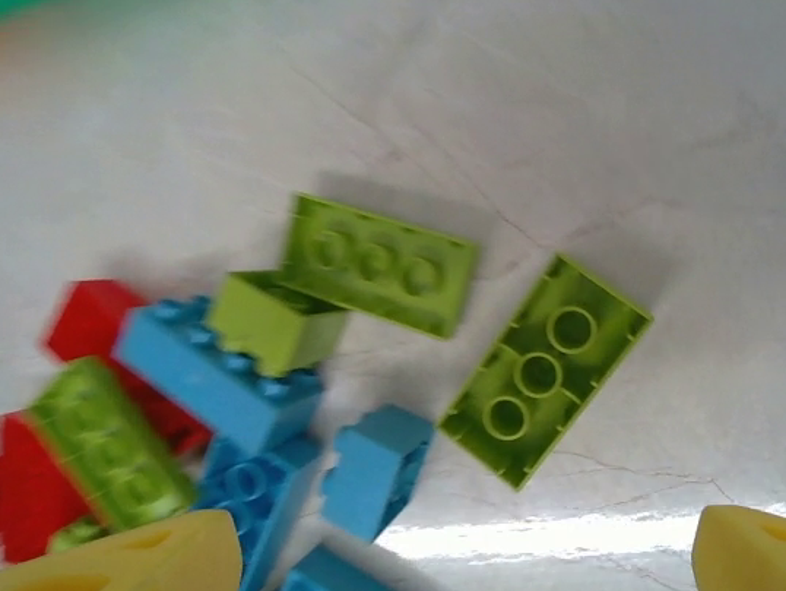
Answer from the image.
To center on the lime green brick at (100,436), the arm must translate left.
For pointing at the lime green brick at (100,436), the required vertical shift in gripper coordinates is down.
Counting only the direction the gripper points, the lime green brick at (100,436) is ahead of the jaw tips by 95 millimetres.
